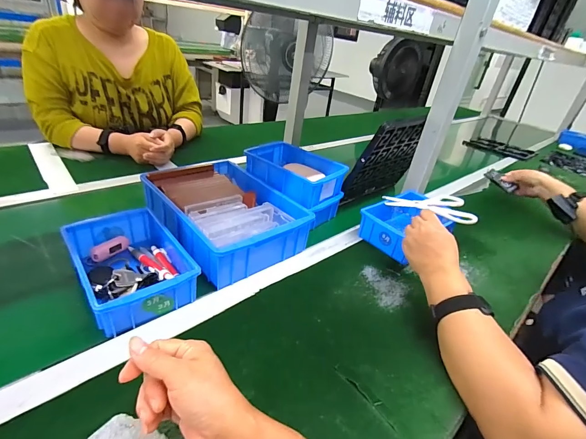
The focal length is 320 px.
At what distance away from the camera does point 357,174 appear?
0.691 meters

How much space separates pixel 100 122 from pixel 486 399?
0.997 m

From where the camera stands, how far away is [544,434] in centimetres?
32.0

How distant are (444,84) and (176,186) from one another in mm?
566

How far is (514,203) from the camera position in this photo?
2.729 feet

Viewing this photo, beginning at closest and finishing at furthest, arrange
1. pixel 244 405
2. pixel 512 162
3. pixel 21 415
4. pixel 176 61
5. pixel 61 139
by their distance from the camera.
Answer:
pixel 244 405
pixel 21 415
pixel 61 139
pixel 176 61
pixel 512 162

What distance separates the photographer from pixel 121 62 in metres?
0.861

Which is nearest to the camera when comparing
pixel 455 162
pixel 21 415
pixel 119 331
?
pixel 21 415

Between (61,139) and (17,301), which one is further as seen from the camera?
(61,139)

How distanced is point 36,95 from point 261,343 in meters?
0.824

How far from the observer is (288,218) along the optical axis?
0.591 metres

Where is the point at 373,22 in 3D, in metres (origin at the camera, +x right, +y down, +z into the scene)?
(0.111, -0.274, 0.445)

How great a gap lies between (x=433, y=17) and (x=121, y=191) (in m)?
0.977

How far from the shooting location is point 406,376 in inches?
16.02

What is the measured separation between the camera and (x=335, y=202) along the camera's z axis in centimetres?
69.7

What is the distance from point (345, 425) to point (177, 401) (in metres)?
0.190

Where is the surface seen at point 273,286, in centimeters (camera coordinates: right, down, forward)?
(-3.1, 10.6, 51.1)

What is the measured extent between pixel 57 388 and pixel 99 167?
1.837ft

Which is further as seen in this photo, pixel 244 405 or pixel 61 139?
pixel 61 139

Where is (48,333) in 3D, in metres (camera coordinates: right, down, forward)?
(-0.340, 0.158, 0.445)

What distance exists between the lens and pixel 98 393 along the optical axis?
33.6 centimetres

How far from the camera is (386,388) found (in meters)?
0.388
